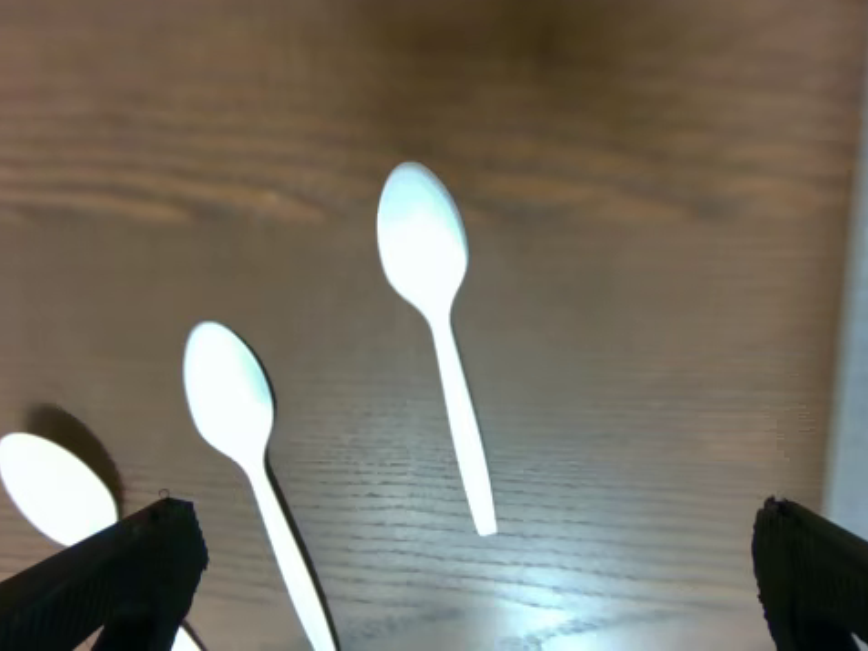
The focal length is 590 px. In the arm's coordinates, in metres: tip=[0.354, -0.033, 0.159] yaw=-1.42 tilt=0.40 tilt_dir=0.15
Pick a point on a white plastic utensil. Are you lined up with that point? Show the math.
White plastic utensil: at (418, 219)
Going straight down, the gripper lands at: (467, 376)
Gap right in the image ≈ -0.023 m
Gap up in the image ≈ 0.070 m
Image right, in the arm's axes = (cos(yaw), sin(yaw)) = (cos(-1.42), sin(-1.42)) = (0.150, -0.989)
Image up, in the arm's axes = (-sin(yaw), cos(yaw)) = (0.989, 0.150)
Move = gap right * image right + gap up * image up = -0.023 * (0.150, -0.989) + 0.070 * (0.989, 0.150) = (0.066, 0.033) m
Goal = tip + move = (0.354, -0.033) + (0.066, 0.033) = (0.420, 0.000) m
Length of the move = sqrt(0.066^2 + 0.033^2) = 0.074 m
Lined up (within 0.02 m)? 0.074 >= 0.02, so no
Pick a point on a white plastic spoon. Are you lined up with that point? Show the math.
White plastic spoon: at (61, 496)
Going straight down, the gripper lands at: (467, 376)
Gap right in the image ≈ -0.184 m
Gap up in the image ≈ -0.056 m
Image right, in the arm's axes = (cos(yaw), sin(yaw)) = (cos(-1.42), sin(-1.42)) = (0.150, -0.989)
Image up, in the arm's axes = (-sin(yaw), cos(yaw)) = (0.989, 0.150)
Move = gap right * image right + gap up * image up = -0.184 * (0.150, -0.989) + (-0.056) * (0.989, 0.150) = (-0.083, 0.174) m
Goal = tip + move = (0.354, -0.033) + (-0.083, 0.174) = (0.271, 0.141) m
Length of the move = sqrt((-0.083)^2 + 0.174^2) = 0.193 m
Lined up (within 0.02 m)? 0.193 >= 0.02, so no
